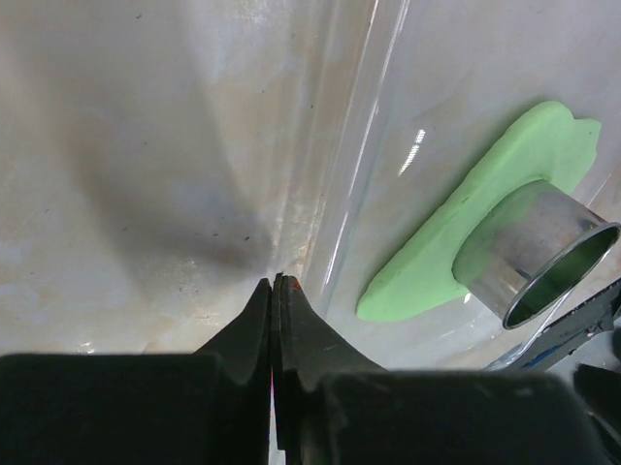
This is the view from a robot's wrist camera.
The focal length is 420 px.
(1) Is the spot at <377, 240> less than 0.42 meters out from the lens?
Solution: yes
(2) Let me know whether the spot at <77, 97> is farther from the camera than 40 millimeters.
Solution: yes
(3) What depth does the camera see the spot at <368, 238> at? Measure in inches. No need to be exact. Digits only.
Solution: 7
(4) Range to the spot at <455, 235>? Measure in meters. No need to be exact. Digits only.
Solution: 0.20
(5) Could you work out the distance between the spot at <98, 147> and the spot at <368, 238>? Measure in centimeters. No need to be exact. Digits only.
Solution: 11
